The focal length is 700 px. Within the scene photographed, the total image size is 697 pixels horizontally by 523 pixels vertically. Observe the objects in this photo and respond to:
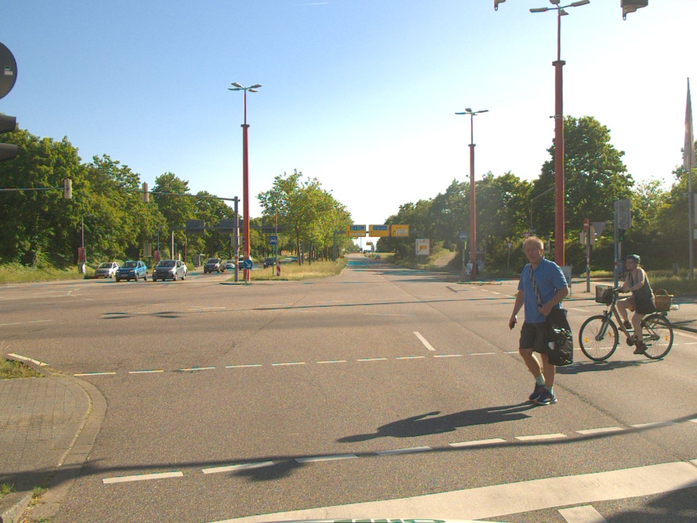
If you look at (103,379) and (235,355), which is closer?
(103,379)

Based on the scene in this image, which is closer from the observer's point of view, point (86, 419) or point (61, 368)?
point (86, 419)

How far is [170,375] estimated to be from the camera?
9.61m

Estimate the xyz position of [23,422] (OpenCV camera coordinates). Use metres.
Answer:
(-3.15, 1.49, 6.84)

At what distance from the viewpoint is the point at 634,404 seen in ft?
25.3

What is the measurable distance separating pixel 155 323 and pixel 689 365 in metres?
11.6

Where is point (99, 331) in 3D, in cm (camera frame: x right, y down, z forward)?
(-529, 142, 1501)

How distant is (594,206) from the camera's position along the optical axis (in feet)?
216

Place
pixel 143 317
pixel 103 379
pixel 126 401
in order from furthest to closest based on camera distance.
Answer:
pixel 143 317
pixel 103 379
pixel 126 401

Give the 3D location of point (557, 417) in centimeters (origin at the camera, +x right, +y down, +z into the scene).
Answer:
(213, 152, 717)

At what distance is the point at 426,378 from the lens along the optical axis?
9451 millimetres

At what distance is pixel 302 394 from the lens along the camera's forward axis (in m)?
8.37

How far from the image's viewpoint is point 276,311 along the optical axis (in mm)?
20394

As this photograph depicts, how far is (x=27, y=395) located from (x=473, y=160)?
4951cm

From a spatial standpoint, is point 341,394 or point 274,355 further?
point 274,355

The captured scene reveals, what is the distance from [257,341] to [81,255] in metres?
62.7

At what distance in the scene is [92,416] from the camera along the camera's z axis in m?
7.12

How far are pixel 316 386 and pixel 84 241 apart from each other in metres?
70.4

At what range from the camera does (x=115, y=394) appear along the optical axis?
8403mm

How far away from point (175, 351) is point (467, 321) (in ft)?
27.4

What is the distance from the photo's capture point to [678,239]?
67235 millimetres

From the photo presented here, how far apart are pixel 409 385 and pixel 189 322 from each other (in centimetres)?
958

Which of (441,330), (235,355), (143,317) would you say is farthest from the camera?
(143,317)
